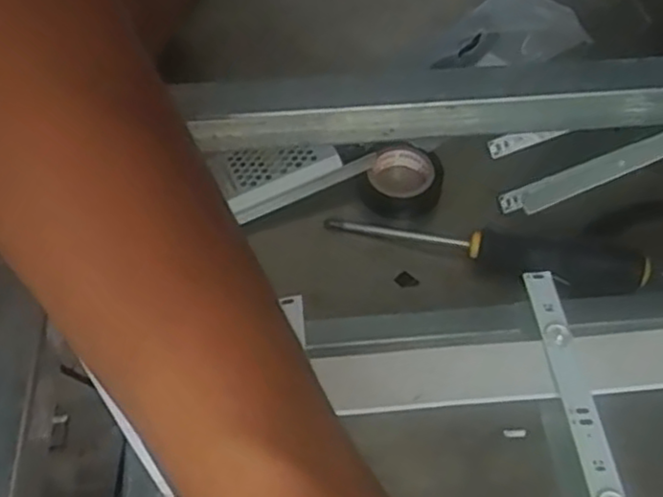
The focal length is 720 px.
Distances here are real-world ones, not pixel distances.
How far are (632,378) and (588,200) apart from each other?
0.21 metres

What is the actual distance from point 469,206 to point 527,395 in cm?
21.1

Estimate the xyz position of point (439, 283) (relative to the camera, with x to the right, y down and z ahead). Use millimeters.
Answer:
(70, 23, 463)

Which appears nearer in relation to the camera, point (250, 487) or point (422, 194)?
point (250, 487)

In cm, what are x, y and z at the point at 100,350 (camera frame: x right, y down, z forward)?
(-5.8, 2.5, 18.1)

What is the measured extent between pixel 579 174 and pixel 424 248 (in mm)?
109

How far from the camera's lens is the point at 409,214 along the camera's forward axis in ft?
1.62

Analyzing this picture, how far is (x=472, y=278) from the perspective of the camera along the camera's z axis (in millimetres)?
464

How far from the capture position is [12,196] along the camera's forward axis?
0.19 m

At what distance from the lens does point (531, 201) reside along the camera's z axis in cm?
48.1

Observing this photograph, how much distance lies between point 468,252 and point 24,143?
1.091 ft

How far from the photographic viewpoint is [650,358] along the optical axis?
312mm

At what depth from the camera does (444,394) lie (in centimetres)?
30.8

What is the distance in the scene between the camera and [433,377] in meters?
0.31

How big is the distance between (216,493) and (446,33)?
1.898 feet

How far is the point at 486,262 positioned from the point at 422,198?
0.205ft

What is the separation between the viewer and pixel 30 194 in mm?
182

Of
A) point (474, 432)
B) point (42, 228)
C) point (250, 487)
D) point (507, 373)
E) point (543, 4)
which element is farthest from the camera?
point (543, 4)

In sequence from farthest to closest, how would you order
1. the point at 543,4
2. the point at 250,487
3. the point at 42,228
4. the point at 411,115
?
the point at 543,4 → the point at 411,115 → the point at 42,228 → the point at 250,487

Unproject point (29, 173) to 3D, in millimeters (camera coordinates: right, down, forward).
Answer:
(-75, -19, 181)

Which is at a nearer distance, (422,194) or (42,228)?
(42,228)

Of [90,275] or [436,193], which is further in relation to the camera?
[436,193]

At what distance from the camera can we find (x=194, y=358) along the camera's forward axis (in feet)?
0.54
